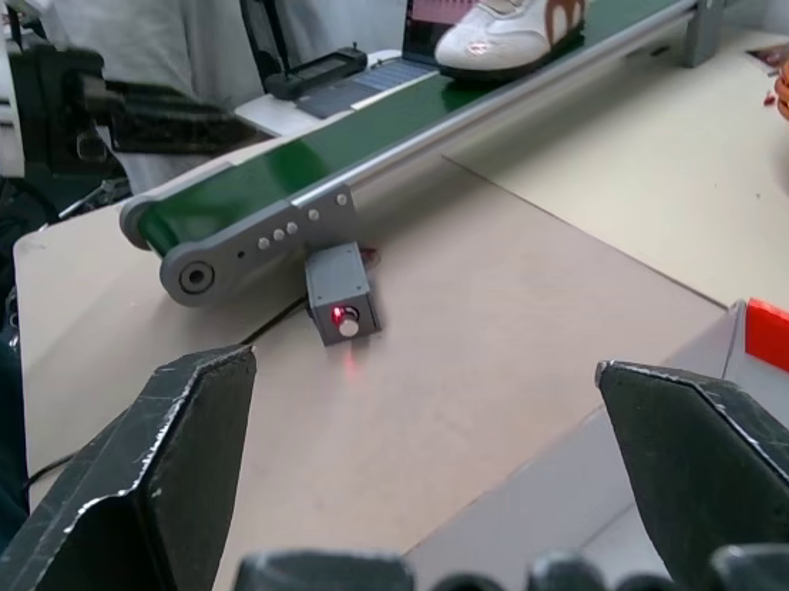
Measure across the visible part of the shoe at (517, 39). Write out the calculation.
Real span ≈ 11.1 cm
Opposite edges: (440, 39), (570, 39)
Span in pixels = 570 − 440 = 130 px
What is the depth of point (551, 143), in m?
0.487
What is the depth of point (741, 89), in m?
0.495
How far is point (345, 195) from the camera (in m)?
0.369
